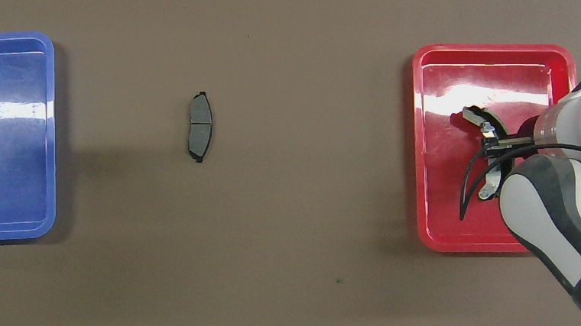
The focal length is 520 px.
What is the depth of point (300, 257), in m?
0.841
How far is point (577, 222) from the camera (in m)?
0.488
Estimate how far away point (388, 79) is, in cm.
87.6
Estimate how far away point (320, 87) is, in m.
0.876
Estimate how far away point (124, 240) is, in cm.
84.2
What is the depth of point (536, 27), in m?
0.882
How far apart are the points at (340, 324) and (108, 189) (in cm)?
42.7
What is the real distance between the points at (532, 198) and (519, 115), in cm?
38.4
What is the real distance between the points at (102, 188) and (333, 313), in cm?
42.2
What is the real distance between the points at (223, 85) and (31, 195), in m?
0.359
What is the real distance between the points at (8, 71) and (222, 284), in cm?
49.9
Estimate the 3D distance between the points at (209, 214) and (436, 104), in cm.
41.4
